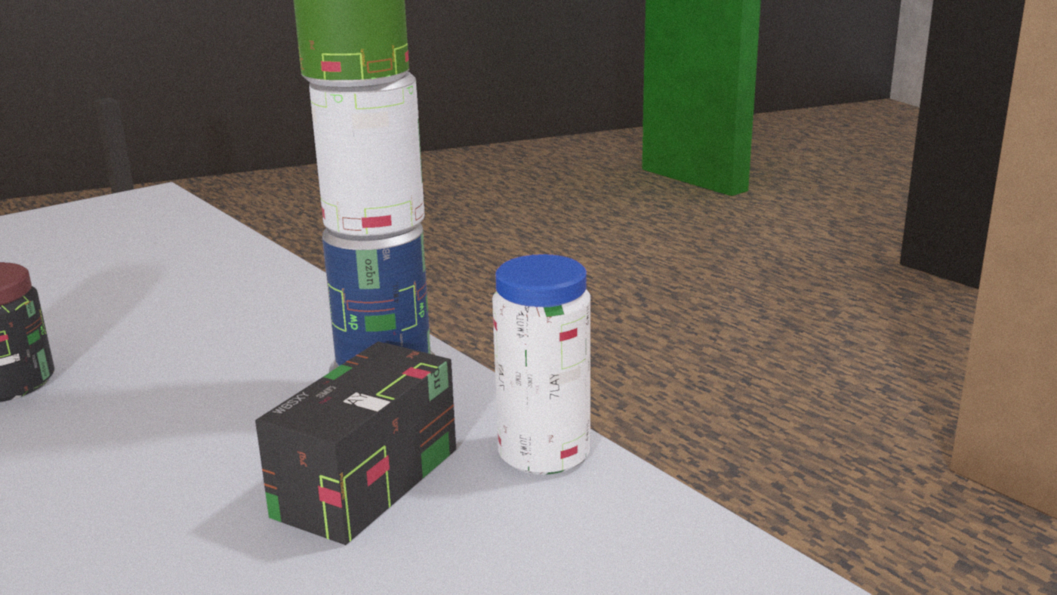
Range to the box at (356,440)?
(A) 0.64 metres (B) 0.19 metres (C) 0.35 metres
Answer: A
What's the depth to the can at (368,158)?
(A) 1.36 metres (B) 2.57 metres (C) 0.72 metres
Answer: C
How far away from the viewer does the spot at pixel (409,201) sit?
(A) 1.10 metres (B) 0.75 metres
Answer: B
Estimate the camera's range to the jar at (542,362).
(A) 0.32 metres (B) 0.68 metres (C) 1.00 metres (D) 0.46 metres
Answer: B
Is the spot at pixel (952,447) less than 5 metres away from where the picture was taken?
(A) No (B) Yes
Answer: B
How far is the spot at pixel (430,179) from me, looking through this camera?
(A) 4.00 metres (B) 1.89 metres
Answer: A
